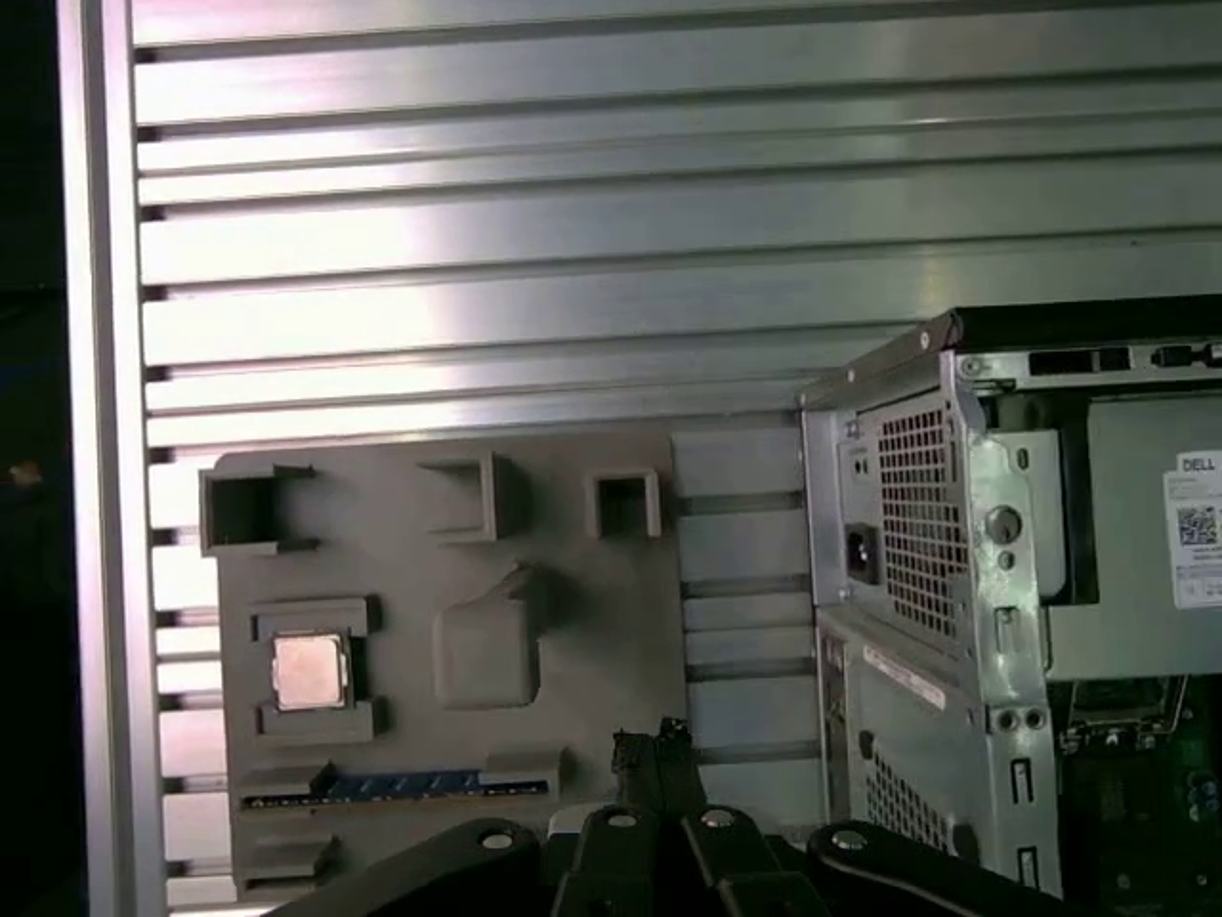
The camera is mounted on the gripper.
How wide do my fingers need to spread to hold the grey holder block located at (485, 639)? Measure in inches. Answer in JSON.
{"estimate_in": 1.2}
